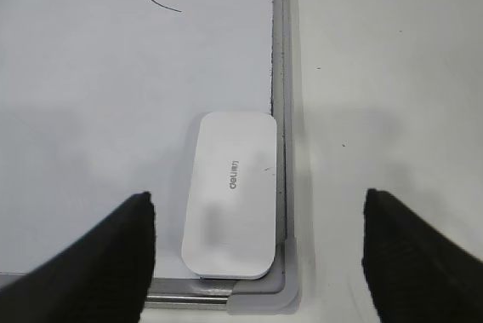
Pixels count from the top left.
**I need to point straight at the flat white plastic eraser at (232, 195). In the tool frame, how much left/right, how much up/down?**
0.015 metres to the left and 0.085 metres down

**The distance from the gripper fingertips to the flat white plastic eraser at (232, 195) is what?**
roughly 0.166 metres

